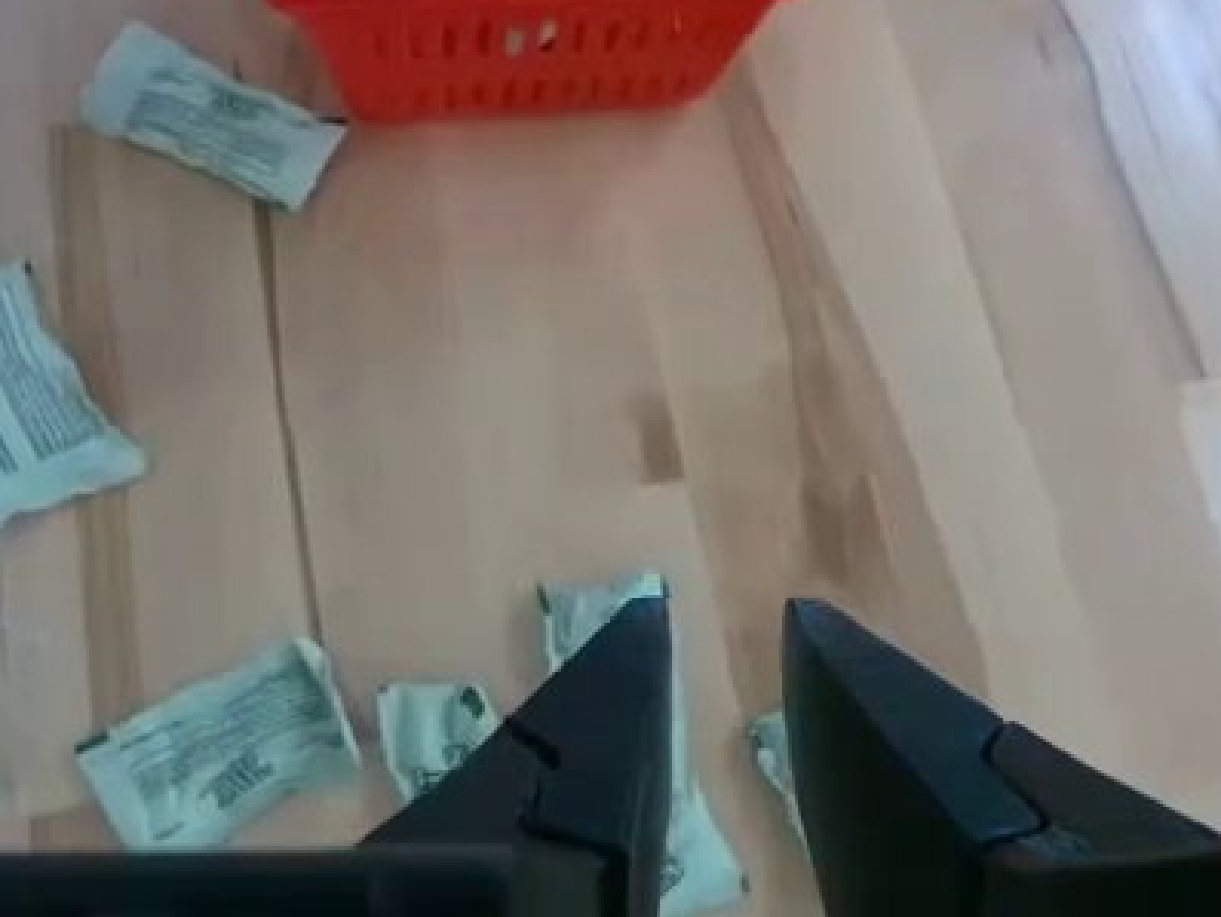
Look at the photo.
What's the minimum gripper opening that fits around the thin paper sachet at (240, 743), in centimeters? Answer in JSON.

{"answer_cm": 2.9}

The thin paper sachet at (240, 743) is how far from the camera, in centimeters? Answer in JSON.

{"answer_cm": 19.8}

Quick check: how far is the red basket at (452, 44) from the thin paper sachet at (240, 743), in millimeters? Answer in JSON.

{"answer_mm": 150}

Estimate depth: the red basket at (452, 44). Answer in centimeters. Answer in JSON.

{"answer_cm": 20.9}

